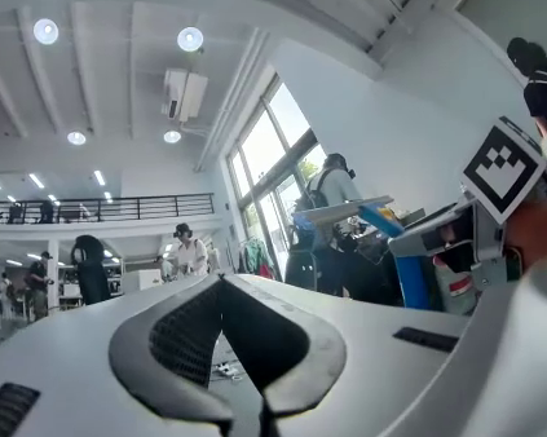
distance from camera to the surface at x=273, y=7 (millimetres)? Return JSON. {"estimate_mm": 935}
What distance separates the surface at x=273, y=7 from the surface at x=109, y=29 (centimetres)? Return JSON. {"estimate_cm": 456.7}
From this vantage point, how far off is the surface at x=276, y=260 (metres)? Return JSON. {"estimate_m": 4.873}
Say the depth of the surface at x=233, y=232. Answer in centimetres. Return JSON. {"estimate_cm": 582.2}
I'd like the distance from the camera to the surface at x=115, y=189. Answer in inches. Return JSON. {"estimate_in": 202.2}
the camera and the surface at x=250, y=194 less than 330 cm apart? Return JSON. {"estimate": false}
